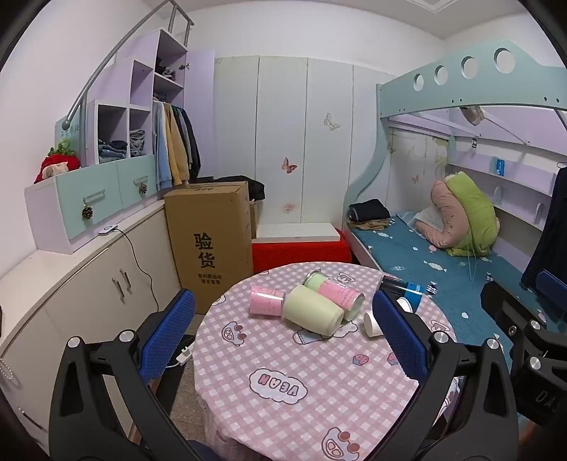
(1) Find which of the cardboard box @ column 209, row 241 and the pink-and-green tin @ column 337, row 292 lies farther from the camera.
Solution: The cardboard box.
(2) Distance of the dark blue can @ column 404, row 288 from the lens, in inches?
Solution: About 16.7 inches.
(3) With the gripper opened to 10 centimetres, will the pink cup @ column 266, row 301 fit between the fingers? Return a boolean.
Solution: True
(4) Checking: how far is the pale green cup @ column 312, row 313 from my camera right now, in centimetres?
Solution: About 38.4 centimetres.
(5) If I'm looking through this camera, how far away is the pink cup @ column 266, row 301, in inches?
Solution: About 16.8 inches.
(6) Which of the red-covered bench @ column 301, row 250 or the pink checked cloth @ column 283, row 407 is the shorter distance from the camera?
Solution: The pink checked cloth.
